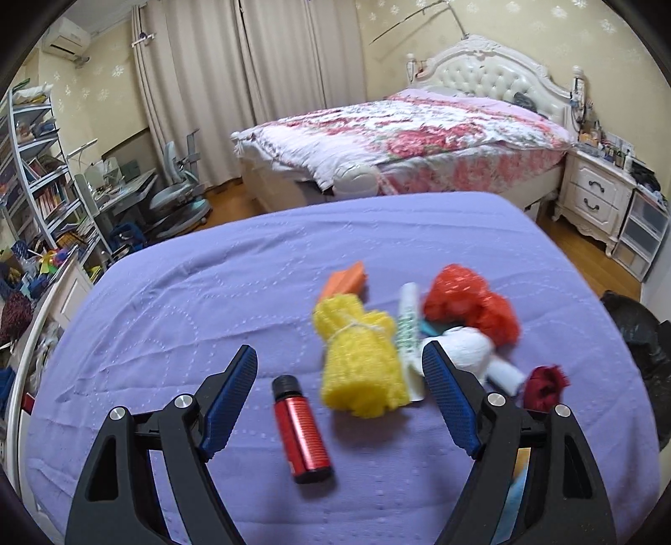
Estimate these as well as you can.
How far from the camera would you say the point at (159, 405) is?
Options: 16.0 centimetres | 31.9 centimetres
16.0 centimetres
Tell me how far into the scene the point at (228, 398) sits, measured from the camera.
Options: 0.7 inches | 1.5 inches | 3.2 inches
3.2 inches
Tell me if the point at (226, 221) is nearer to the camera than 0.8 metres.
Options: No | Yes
No
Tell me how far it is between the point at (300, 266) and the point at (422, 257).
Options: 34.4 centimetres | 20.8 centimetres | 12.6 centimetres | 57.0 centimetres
12.6 centimetres
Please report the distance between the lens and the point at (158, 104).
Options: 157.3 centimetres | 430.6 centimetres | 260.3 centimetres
157.3 centimetres
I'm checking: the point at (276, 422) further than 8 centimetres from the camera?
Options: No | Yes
Yes
